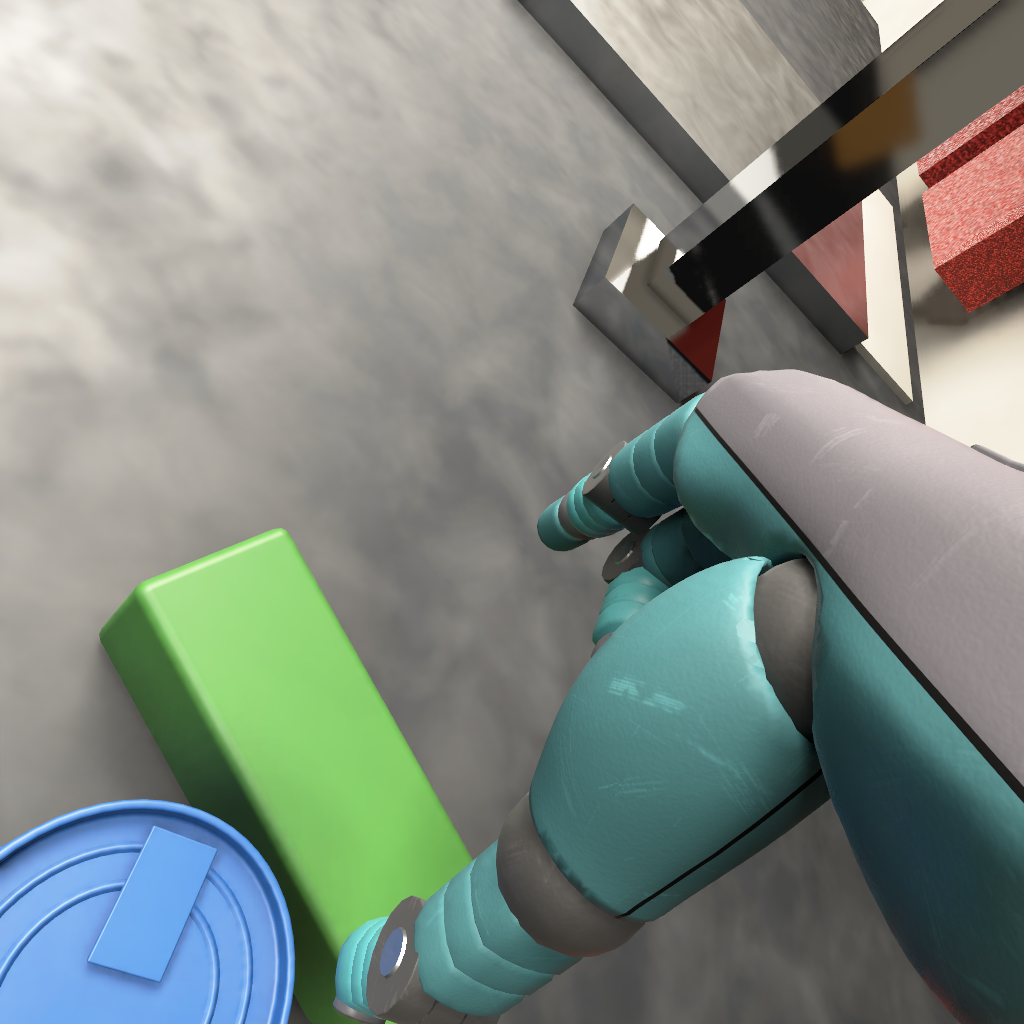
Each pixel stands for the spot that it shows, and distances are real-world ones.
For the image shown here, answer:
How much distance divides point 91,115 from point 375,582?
226 millimetres

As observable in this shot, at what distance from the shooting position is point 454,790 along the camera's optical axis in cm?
29.1

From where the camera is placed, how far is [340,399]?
13.04 inches

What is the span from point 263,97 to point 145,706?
1.008 ft

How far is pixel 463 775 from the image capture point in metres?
0.30

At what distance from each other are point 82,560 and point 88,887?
13.0 centimetres

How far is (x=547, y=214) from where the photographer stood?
50.1 centimetres

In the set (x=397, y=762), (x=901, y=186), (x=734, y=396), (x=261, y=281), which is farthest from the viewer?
(x=901, y=186)

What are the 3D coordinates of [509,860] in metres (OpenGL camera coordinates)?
(0.000, -0.047, -0.099)

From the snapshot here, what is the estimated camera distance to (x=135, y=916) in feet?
0.46

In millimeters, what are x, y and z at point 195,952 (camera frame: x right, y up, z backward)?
(-62, -86, -146)

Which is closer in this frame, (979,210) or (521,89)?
(521,89)

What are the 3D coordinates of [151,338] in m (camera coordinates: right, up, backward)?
(-0.138, 0.067, -0.286)

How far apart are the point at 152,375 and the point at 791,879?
39.2 cm

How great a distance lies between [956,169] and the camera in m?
1.08

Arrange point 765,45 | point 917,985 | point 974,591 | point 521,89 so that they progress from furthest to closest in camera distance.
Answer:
point 765,45 > point 521,89 > point 917,985 > point 974,591

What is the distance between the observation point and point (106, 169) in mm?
302

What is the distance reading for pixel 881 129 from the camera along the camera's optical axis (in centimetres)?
38.5

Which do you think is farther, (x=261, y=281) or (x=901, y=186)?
(x=901, y=186)

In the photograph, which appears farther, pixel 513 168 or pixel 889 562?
pixel 513 168

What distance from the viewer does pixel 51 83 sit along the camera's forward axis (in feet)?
0.99

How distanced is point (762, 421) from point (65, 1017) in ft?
0.51

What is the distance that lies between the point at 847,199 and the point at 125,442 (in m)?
0.39
